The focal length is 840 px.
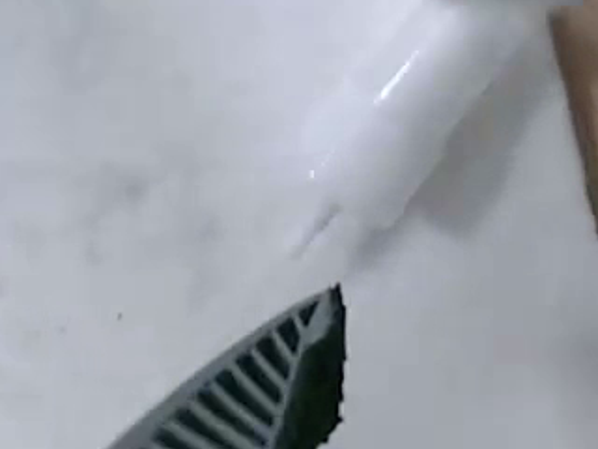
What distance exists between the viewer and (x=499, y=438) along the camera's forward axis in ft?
0.547

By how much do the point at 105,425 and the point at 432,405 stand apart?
8.0cm

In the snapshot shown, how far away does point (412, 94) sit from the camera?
161 millimetres

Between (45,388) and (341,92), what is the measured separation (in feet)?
0.339

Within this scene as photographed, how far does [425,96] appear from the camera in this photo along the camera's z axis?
0.160 meters

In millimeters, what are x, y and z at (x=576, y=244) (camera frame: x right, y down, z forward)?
(52, 4, 153)

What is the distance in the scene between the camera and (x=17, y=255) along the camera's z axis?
0.685ft

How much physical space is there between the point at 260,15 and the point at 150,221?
5.2 cm

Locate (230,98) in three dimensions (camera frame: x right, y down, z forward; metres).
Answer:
(-0.014, -0.027, 0.180)

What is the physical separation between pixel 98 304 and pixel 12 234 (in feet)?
0.090

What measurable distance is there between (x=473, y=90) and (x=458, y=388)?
60 millimetres

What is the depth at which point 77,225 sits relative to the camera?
201 mm

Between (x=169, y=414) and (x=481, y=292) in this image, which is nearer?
(x=169, y=414)

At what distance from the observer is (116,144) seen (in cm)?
19.3

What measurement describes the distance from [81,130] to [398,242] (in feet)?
0.255

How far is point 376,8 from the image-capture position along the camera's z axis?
0.534 feet

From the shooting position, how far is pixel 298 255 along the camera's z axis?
0.587ft

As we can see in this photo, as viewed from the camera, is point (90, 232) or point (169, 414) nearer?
point (169, 414)

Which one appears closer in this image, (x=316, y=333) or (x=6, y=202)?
(x=316, y=333)

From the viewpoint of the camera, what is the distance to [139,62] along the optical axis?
0.188m

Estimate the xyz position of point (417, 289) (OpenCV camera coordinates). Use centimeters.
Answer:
(2.4, 1.3, 16.9)
